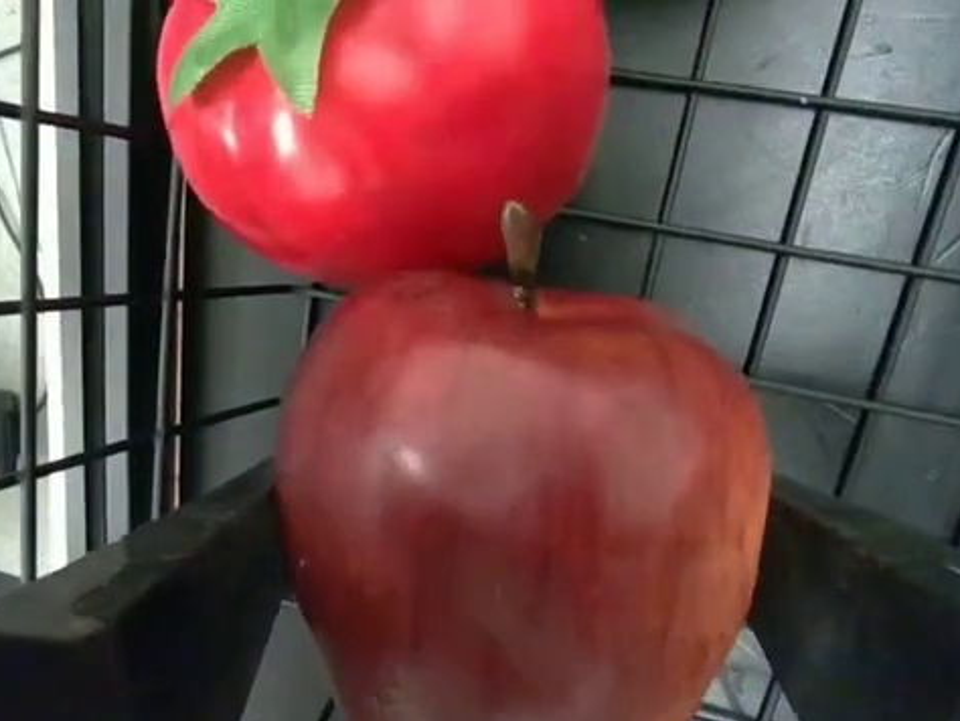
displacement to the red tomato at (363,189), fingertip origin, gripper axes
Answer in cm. Left by 2.1 cm, up by 4.8 cm, back by 0.4 cm.
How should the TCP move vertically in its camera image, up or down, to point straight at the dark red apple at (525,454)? Up.
